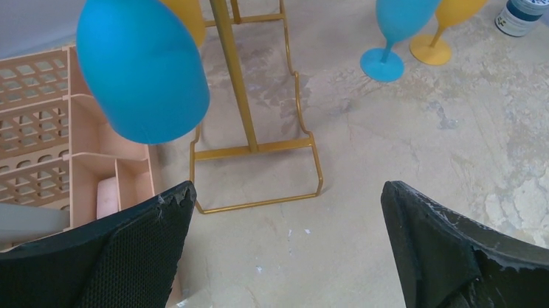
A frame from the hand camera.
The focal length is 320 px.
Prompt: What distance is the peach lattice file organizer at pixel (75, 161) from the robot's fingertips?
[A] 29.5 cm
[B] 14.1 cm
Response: A

